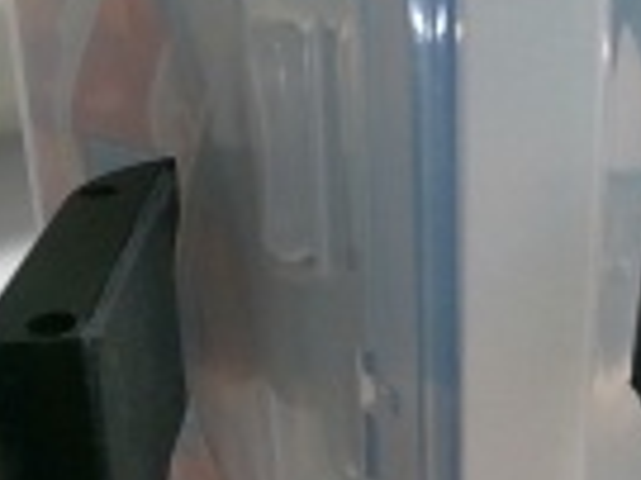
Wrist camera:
Depth comparison between pixel (87, 477) and pixel (296, 430): which is farther?
Answer: Pixel (296, 430)
What depth would a depth sensor at the camera report for pixel (216, 349)?
Answer: Around 12.8 cm
how far away is pixel (144, 235) from the camera in this shot
Answer: Around 9.9 cm
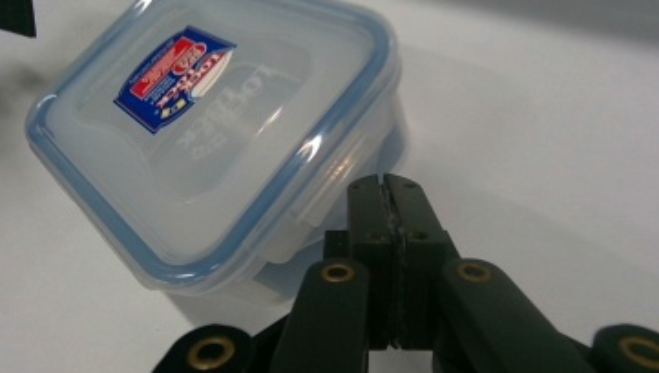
Depth comparison between pixel (577, 291) and pixel (563, 88): which is farther?
Answer: Pixel (563, 88)
What depth would a depth sensor at the camera report for pixel (413, 300)?
Answer: Around 7.3 cm
how far away is pixel (597, 141) from the camera in this shot
Answer: Around 12.4 cm
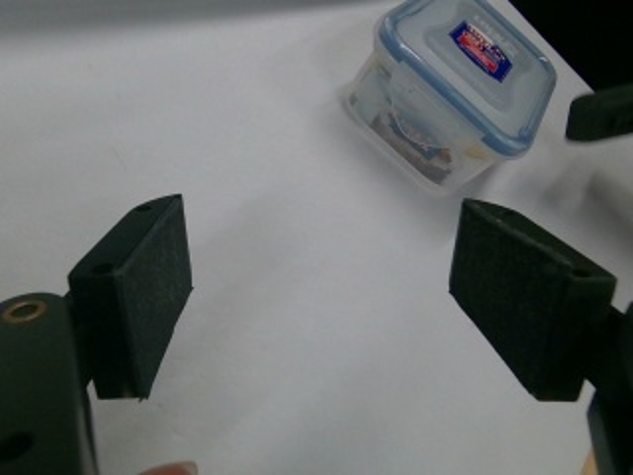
Depth comparison between pixel (171, 48) and pixel (626, 347): which is farther?
Answer: Pixel (171, 48)
What depth would a depth sensor at the camera report for pixel (159, 252)?
Answer: Around 8.7 cm
how far away is pixel (461, 88) from the camera in this shot
Answer: Around 20.0 cm
